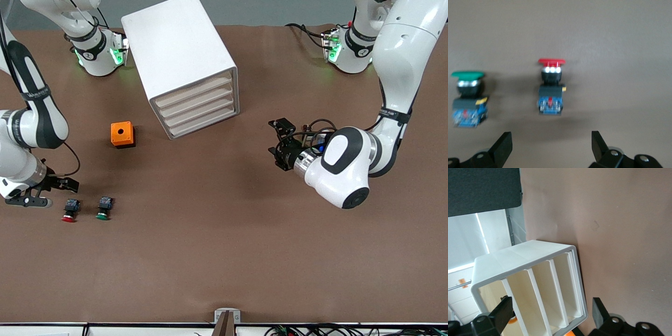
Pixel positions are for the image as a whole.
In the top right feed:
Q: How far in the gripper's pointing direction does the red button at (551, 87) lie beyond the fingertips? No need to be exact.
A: about 0.04 m
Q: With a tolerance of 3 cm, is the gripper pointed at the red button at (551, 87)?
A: no
